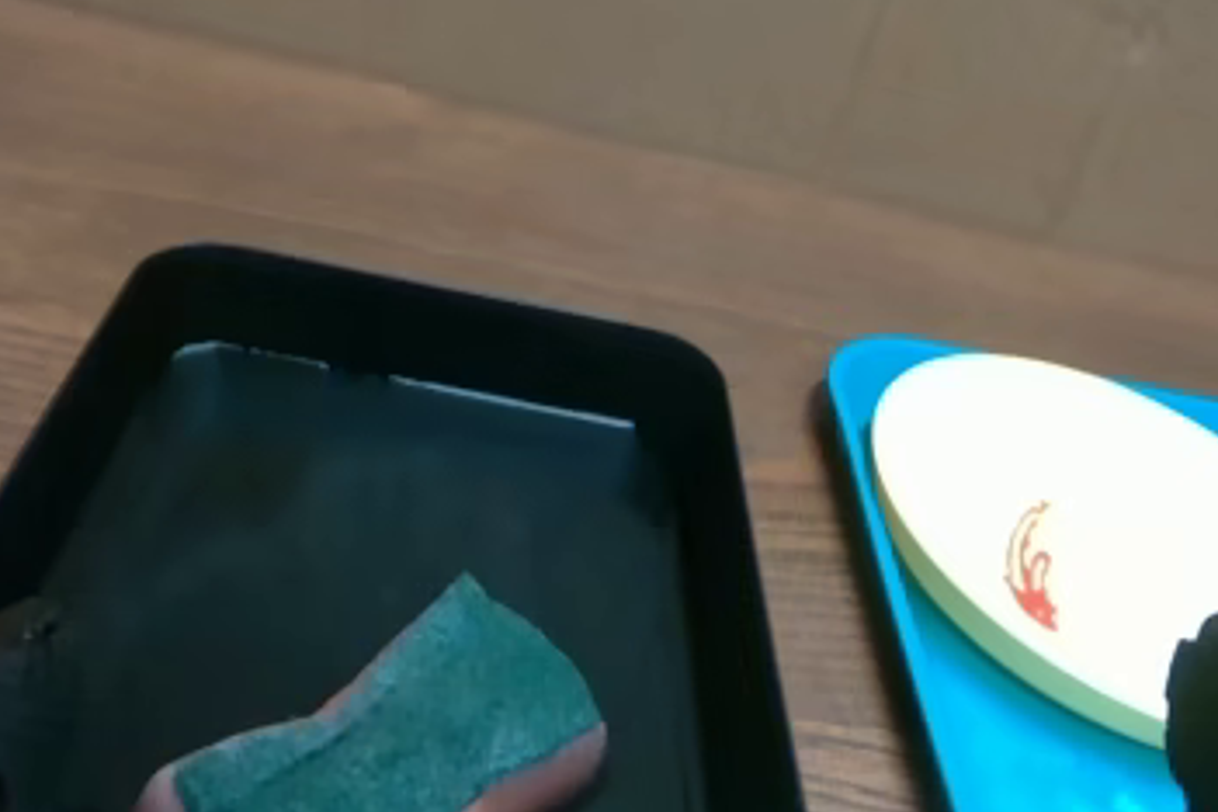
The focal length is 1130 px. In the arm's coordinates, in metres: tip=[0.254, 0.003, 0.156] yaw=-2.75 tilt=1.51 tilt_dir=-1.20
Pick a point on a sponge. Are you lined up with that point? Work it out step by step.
Sponge: pixel (369, 758)
Where the gripper would land, going straight down: below the picture
Error right in the picture ≈ -0.017 m
Error up in the picture ≈ 0.088 m
Picture right, in the arm's axes = (cos(yaw), sin(yaw)) = (cos(-2.75), sin(-2.75)) = (-0.924, -0.382)
Picture up, in the arm's axes = (-sin(yaw), cos(yaw)) = (0.382, -0.924)
Move = error right * picture right + error up * picture up = -0.017 * (-0.924, -0.382) + 0.088 * (0.382, -0.924) = (0.049, -0.075) m
New position = tip + move = (0.254, 0.003) + (0.049, -0.075) = (0.303, -0.072) m
Distance to move = sqrt(0.049^2 + (-0.075)^2) = 0.090 m
Lined up (within 0.02 m)? 0.090 >= 0.02, so no
